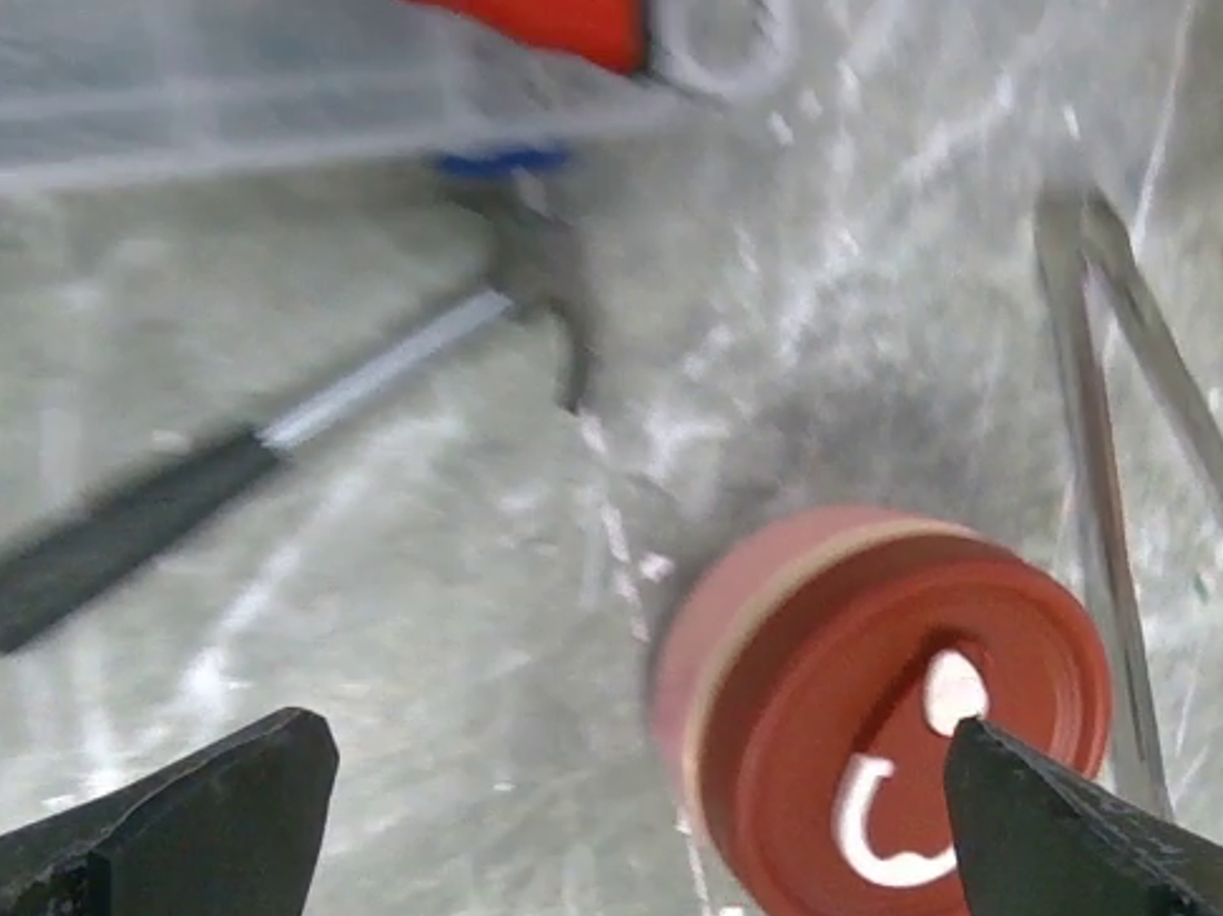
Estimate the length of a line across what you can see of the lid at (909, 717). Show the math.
Actual size ≈ 10.8 cm
Endpoints: (755, 899), (1035, 569)
Size in the image = √((1035 - 755)² + (899 - 569)²) = 433 px
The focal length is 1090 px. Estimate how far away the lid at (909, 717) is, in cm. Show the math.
Distance from the camera = focal length · actual size / size in the image = 1090 · 10.8 / 433 = 27.2 cm
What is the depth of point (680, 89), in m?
0.222
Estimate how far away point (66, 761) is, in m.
0.269
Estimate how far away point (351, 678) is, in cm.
28.8
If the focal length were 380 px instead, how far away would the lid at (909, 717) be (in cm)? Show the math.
Distance from the camera = focal length · actual size / size in the image = 380 · 10.8 / 433 = 9.5 cm
